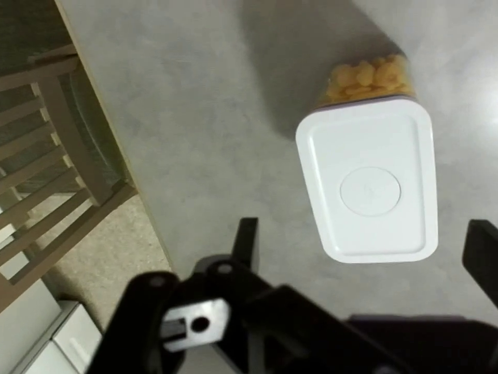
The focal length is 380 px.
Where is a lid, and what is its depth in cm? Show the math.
Location: (376, 236)
Opposite edges: (306, 187), (435, 177)
Span in pixels = sqrt((435 - 306)**2 + (187 - 177)**2) = 129 px
Physical span ~ 10.7 cm
Distance from the camera = focal length * physical span / span in pixels = 380 * 10.7 / 129 = 31.5 cm
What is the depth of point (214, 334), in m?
0.12
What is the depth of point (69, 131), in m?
0.86
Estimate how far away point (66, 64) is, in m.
0.82
